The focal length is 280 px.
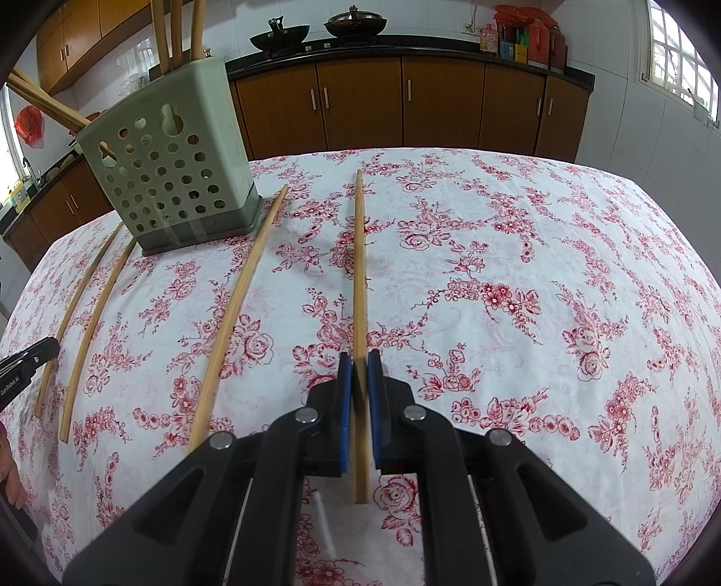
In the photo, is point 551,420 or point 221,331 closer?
point 551,420

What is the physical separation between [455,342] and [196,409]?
0.452 feet

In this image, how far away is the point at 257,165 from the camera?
29.2cm

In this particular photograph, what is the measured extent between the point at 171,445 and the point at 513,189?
338mm

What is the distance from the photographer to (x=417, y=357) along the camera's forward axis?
0.13 metres

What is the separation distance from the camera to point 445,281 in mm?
161

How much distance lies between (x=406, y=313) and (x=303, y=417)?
0.285 ft

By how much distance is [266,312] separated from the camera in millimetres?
155

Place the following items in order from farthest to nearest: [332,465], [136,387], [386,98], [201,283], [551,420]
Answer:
[386,98]
[201,283]
[136,387]
[551,420]
[332,465]

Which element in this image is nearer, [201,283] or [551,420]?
[551,420]

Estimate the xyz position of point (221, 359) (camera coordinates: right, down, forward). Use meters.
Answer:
(-0.075, 0.036, 0.135)

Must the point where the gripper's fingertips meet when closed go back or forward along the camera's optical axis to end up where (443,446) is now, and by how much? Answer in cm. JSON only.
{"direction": "back", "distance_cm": 6.5}

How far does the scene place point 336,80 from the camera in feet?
3.12

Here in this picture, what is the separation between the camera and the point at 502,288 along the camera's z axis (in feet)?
0.51

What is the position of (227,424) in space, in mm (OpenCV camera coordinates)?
(-64, 63, 112)

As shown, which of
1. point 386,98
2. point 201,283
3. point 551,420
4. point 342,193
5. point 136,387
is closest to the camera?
point 551,420

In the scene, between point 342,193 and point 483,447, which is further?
point 342,193

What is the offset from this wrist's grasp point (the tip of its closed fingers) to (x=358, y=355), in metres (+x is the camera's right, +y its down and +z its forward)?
(-0.001, -0.007, 0.001)

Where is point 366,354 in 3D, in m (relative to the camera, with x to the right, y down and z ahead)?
(0.003, 0.029, 0.132)

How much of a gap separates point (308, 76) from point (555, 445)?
1.36 meters

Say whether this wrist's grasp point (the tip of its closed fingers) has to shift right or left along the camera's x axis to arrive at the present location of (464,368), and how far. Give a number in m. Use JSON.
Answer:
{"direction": "right", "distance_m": 0.050}

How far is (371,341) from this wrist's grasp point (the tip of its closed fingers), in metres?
0.02

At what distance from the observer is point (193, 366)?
0.13m

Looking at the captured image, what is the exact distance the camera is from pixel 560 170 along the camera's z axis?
27.9 cm

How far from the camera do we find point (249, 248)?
0.636ft

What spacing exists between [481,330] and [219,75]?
0.776ft

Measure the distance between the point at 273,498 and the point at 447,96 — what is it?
1.44m
